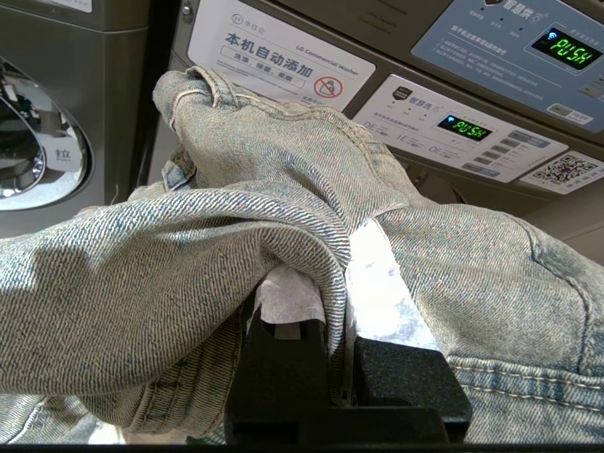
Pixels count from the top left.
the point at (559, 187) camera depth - 66.8 centimeters
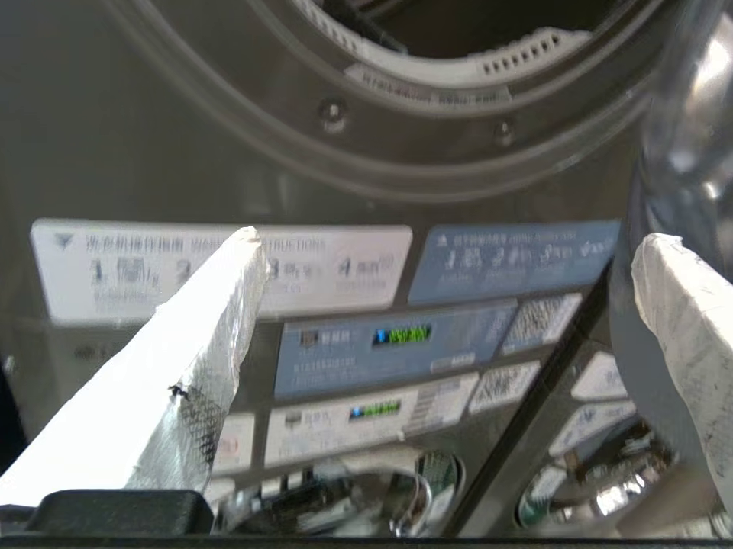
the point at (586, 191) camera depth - 53.9 centimeters
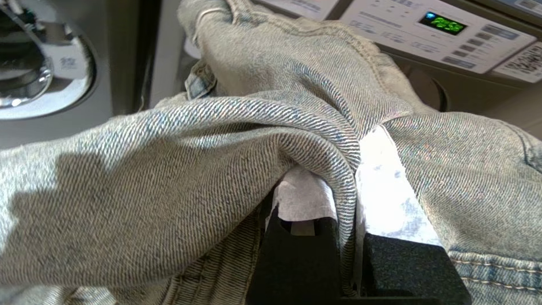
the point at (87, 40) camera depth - 62.4 centimeters
